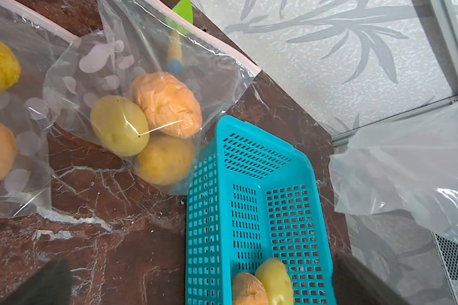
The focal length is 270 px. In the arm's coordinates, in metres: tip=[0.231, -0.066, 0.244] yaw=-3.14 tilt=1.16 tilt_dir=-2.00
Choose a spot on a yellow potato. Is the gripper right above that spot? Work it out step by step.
Yellow potato: pixel (117, 117)
Where the gripper would land: (22, 275)
Gap right in the picture ≈ 0.030 m
Gap up in the picture ≈ 0.138 m
Picture right, in the arm's axes = (cos(yaw), sin(yaw)) = (cos(-3.14), sin(-3.14)) = (-1.000, -0.002)
Picture up, in the arm's axes = (-sin(yaw), cos(yaw)) = (0.002, -1.000)
Move = gap right × picture right + gap up × picture up = 0.030 × (-1.000, -0.002) + 0.138 × (0.002, -1.000) = (-0.030, -0.138) m
Goal = tip + move = (0.231, -0.066) + (-0.030, -0.138) = (0.201, -0.204) m
Length of the move = √((-0.030)² + (-0.138)²) = 0.141 m
Lined up (within 0.02 m)? 0.141 ≥ 0.02, so no
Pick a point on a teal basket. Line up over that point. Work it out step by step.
Teal basket: pixel (254, 207)
Where the gripper would land: (22, 275)
Gap right in the picture ≈ 0.359 m
Gap up in the picture ≈ 0.109 m
Picture right, in the arm's axes = (cos(yaw), sin(yaw)) = (cos(-3.14), sin(-3.14)) = (-1.000, -0.002)
Picture up, in the arm's axes = (-sin(yaw), cos(yaw)) = (0.002, -1.000)
Move = gap right × picture right + gap up × picture up = 0.359 × (-1.000, -0.002) + 0.109 × (0.002, -1.000) = (-0.359, -0.110) m
Goal = tip + move = (0.231, -0.066) + (-0.359, -0.110) = (-0.128, -0.176) m
Length of the move = √((-0.359)² + (-0.110)²) = 0.375 m
Lined up before moving (within 0.02 m)? 0.375 ≥ 0.02, so no
